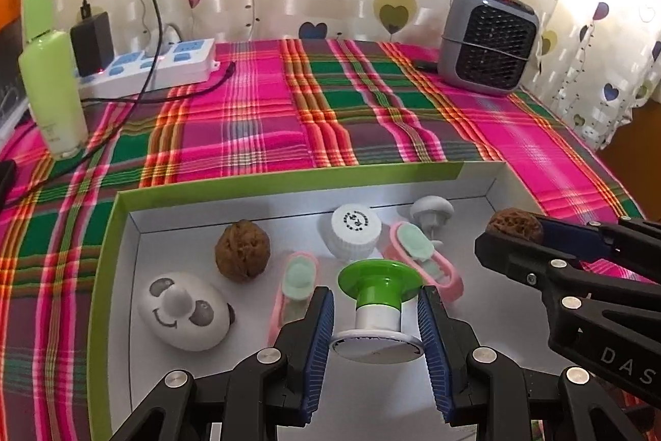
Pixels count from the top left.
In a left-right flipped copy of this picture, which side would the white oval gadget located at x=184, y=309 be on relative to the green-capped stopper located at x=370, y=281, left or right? right
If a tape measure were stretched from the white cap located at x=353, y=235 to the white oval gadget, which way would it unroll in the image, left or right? left
